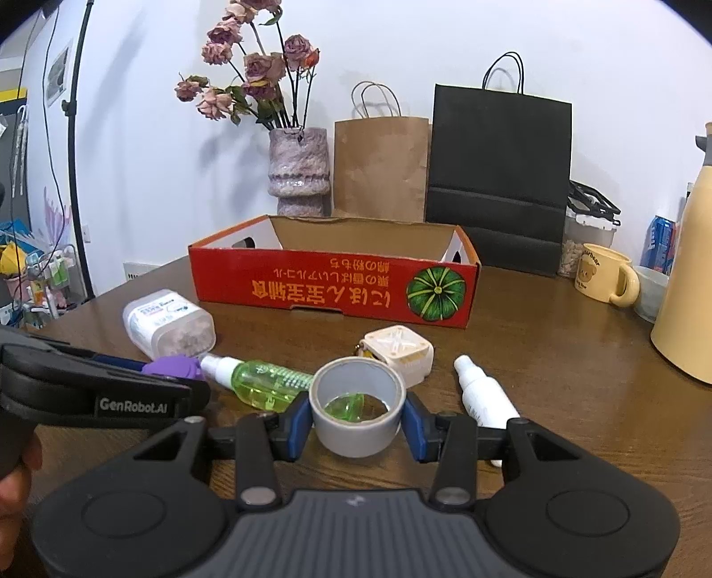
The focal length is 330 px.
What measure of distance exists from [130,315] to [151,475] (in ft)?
0.86

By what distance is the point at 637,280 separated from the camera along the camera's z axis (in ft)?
1.19

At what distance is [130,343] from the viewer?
0.29m

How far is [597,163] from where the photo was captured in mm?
491

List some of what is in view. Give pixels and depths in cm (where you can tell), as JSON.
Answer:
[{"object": "black paper bag", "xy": [501, 178], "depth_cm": 49.5}, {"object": "grey tape roll", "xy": [357, 411]}, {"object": "brown paper bag", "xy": [381, 167], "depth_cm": 60.4}, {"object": "white spray bottle", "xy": [483, 396], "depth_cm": 20.0}, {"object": "small cream cube", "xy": [398, 354], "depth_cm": 23.1}]

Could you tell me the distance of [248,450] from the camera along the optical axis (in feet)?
0.24

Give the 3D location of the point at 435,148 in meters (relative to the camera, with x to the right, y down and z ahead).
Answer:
(0.138, -0.306, 0.515)

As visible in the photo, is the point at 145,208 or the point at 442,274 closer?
the point at 442,274

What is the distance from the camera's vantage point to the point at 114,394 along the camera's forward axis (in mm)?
93

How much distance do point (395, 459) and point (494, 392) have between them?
0.08 metres

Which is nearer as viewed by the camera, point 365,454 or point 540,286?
point 365,454

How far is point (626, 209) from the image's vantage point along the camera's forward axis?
0.50 m

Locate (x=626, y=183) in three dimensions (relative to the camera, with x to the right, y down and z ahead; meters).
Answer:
(0.569, -0.293, 0.479)

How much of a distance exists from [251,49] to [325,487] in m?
0.95

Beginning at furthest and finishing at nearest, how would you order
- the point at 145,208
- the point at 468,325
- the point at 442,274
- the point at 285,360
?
the point at 145,208
the point at 468,325
the point at 442,274
the point at 285,360

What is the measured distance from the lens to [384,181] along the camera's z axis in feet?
2.00

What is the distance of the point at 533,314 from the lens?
1.236ft

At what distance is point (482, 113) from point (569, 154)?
0.17 meters
